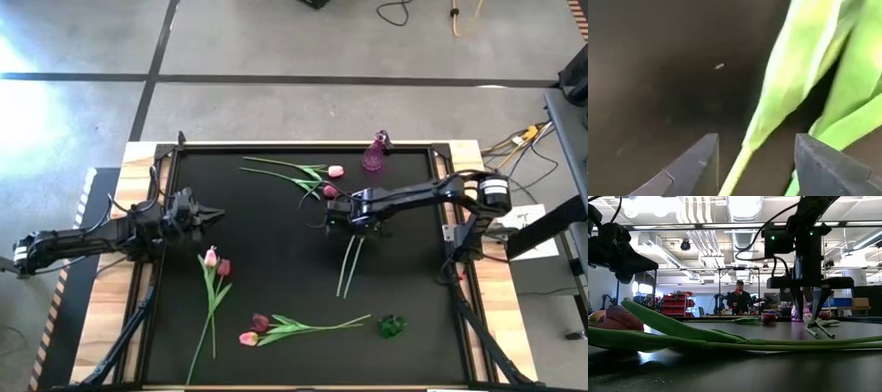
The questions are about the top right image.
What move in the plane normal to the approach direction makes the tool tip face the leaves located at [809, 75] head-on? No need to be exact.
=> right: 2 centimeters, up: 3 centimeters
